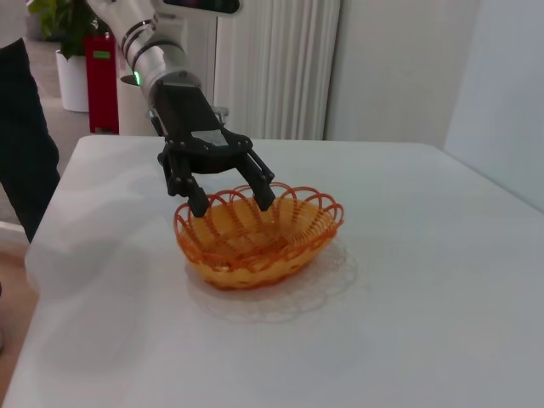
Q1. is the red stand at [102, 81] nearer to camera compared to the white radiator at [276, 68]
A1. Nope.

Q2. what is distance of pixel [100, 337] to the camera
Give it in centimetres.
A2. 36.8 centimetres.

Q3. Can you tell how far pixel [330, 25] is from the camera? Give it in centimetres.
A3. 152.8 centimetres.

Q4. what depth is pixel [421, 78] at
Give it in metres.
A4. 0.985 metres.

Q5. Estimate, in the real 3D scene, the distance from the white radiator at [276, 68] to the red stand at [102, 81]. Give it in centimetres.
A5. 196.7 centimetres.

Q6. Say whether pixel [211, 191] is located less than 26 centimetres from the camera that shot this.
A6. Nope.

